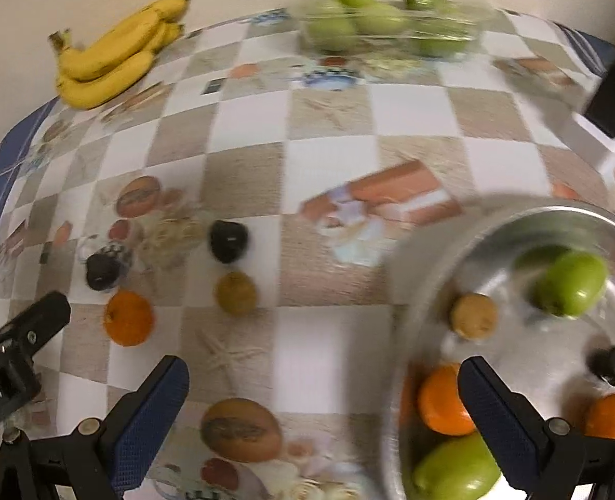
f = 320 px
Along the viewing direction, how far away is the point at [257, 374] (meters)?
approx. 0.172 m
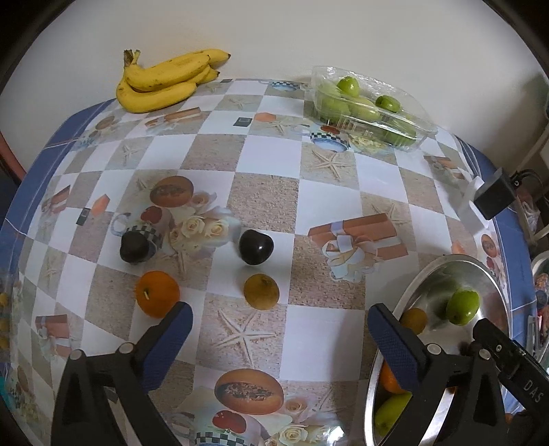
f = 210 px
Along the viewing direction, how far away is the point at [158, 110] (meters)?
approx. 0.262 m
